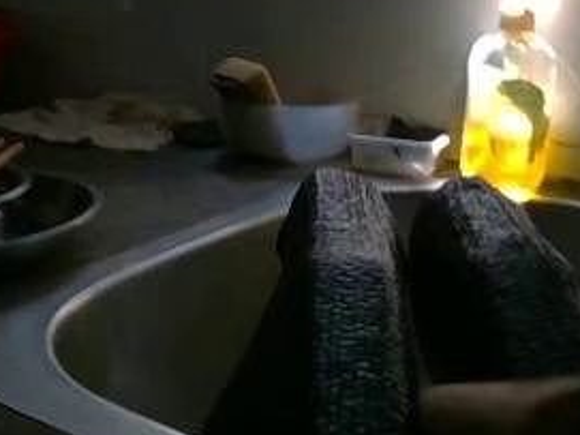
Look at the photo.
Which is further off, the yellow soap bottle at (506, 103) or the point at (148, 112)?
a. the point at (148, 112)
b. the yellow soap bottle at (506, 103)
a
